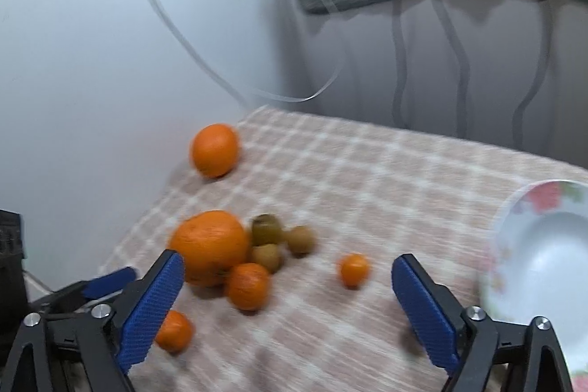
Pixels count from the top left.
<question>farther from camera: the small orange mandarin at column 354, row 268 or the smooth round orange at column 215, row 146?</question>
<answer>the smooth round orange</answer>
<question>I want to know how far the smooth round orange at column 215, row 146 is from the small orange mandarin at column 354, row 268.</question>
<answer>0.229 m</answer>
<question>will need to grip the smooth round orange at column 215, row 146, how wide is it</question>
<answer>0.064 m</answer>
